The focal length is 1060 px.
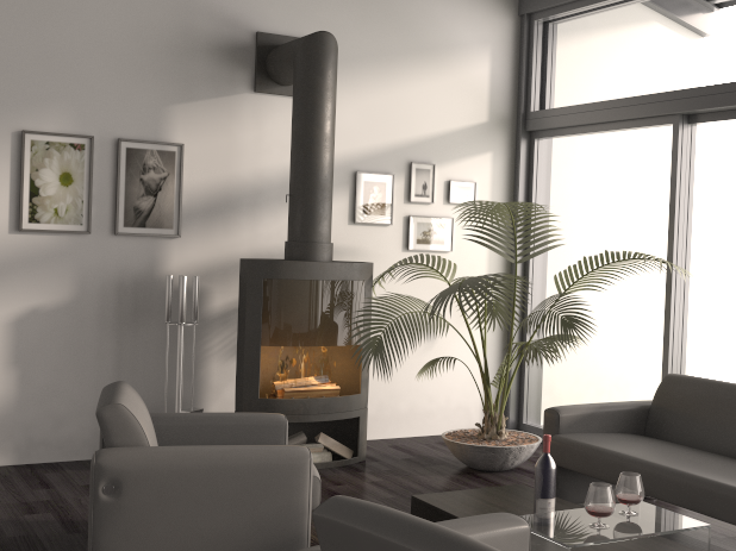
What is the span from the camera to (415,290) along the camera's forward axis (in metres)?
7.41

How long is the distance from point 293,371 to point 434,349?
49.0 inches

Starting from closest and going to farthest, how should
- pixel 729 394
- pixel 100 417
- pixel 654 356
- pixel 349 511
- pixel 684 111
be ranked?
pixel 349 511 < pixel 100 417 < pixel 729 394 < pixel 684 111 < pixel 654 356

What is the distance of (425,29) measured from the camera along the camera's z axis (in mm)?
7349

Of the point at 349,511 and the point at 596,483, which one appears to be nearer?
the point at 349,511

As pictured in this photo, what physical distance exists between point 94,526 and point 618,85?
5600 millimetres

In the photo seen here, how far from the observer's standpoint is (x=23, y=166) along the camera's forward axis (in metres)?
6.21

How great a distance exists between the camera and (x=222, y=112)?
22.1ft

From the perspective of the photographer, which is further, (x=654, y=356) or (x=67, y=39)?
(x=654, y=356)

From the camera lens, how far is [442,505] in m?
4.54

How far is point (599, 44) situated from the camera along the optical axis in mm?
8033

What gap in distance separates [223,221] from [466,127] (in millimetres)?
1924

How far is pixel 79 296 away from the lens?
6408 millimetres

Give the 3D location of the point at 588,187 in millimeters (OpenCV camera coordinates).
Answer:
(1709, -682, 8050)

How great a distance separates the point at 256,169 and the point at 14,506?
8.38 feet

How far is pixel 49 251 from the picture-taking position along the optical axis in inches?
249

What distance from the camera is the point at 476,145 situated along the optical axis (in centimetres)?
758

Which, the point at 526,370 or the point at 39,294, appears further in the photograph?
the point at 526,370

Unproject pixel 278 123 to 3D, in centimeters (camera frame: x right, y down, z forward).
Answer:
(-58, -99, 690)

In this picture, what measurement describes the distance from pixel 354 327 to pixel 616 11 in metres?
3.53

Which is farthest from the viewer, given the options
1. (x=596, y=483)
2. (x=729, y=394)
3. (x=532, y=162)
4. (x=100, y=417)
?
(x=532, y=162)

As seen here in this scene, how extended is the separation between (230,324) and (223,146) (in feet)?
3.69

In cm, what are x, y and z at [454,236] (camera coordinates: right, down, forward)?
(62, -28, 753)
